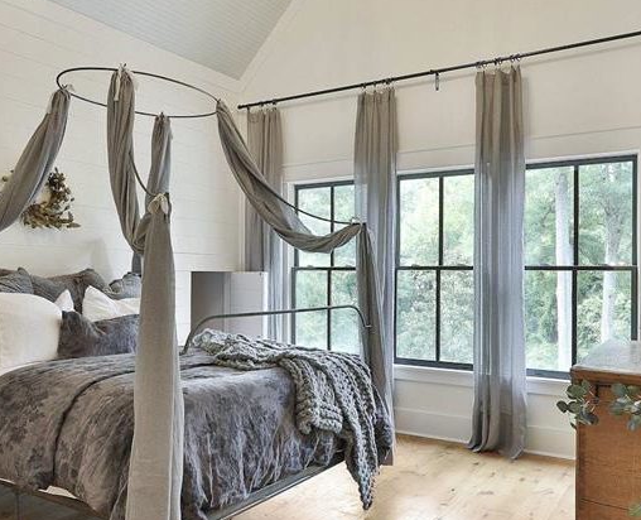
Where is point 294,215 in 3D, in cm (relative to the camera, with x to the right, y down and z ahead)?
(-15, -25, 363)

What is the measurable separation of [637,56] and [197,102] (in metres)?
3.44

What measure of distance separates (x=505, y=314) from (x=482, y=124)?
1.39m

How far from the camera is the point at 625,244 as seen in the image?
177 inches

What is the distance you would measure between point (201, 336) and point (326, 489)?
1223mm

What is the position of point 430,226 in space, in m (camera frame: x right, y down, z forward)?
(0.89, -0.27, 5.29)

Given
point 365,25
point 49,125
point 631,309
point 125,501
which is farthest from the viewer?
point 365,25

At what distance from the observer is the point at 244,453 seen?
8.90ft

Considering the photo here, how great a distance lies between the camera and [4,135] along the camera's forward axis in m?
4.22

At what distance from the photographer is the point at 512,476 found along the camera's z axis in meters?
4.11

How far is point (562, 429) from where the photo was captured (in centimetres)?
455

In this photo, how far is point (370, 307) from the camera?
3786 millimetres

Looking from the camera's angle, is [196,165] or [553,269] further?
[196,165]

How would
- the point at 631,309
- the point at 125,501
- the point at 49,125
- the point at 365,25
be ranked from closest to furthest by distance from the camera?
1. the point at 125,501
2. the point at 49,125
3. the point at 631,309
4. the point at 365,25

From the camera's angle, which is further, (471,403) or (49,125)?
(471,403)

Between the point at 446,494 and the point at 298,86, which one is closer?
the point at 446,494

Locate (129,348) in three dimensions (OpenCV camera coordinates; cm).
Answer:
(-117, 54, 392)

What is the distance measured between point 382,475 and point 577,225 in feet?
7.31

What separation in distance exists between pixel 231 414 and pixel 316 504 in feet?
3.76

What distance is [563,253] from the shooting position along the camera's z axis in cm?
471

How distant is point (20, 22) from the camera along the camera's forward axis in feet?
14.3

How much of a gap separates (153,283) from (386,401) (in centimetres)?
184

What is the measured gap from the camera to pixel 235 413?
2.74 metres
